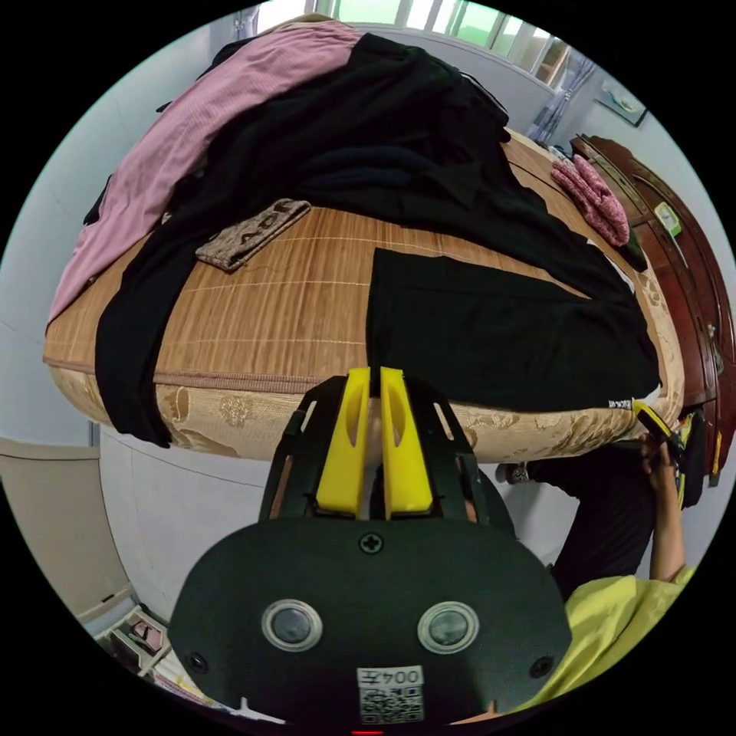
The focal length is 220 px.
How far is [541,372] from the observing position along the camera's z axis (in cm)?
30.6

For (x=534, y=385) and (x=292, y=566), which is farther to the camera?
(x=534, y=385)

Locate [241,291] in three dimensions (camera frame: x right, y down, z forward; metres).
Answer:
(-0.203, -0.133, 0.288)

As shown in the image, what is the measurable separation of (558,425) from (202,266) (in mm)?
732

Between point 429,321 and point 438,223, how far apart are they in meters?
0.225

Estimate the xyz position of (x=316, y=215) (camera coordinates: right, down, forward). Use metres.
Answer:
(-0.105, -0.309, 0.340)

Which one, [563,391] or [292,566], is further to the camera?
[563,391]

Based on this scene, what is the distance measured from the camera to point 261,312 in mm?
281

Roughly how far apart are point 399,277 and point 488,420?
254 mm

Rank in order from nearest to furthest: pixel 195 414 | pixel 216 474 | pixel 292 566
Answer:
pixel 292 566 < pixel 195 414 < pixel 216 474

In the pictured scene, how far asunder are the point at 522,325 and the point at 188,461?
1.497 m

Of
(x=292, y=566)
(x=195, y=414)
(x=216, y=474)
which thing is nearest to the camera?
(x=292, y=566)

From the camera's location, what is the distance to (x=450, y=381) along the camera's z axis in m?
0.286

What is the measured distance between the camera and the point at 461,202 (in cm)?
33.3

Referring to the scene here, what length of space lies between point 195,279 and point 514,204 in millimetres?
791

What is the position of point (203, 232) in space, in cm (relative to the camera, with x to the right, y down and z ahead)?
(-32.1, -27.6, 28.4)

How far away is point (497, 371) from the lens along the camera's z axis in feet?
0.976

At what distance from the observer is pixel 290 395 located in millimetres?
262

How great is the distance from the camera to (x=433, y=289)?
0.311 m

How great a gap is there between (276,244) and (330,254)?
0.104 meters

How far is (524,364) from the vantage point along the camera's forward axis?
305 mm

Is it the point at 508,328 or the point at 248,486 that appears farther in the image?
the point at 248,486

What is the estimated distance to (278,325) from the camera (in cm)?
27.8
